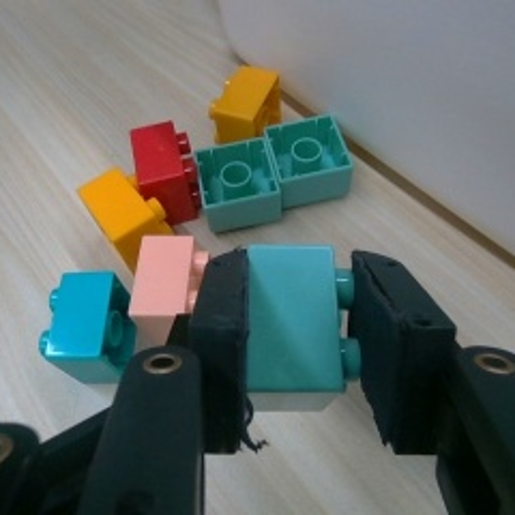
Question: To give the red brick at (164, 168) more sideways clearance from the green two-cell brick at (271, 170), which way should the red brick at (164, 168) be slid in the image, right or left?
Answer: Left.

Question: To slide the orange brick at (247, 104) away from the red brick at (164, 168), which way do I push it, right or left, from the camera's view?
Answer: Right.

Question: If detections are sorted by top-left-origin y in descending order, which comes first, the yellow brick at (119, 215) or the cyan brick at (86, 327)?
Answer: The cyan brick.

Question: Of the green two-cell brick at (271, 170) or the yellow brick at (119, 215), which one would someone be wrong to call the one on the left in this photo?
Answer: The green two-cell brick.

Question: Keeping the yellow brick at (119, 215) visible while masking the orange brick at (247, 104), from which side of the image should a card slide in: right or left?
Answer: Right.

